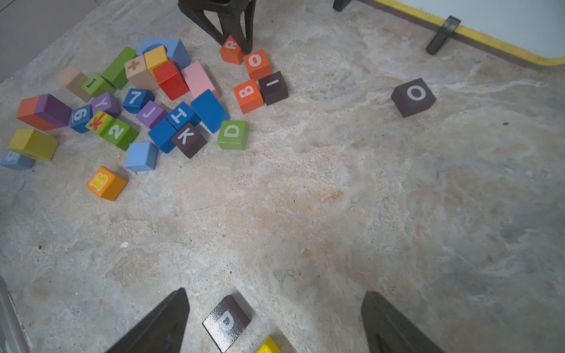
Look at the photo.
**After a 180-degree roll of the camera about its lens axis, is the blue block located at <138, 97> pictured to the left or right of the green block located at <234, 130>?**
right

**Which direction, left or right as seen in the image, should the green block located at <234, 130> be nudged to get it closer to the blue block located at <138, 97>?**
left

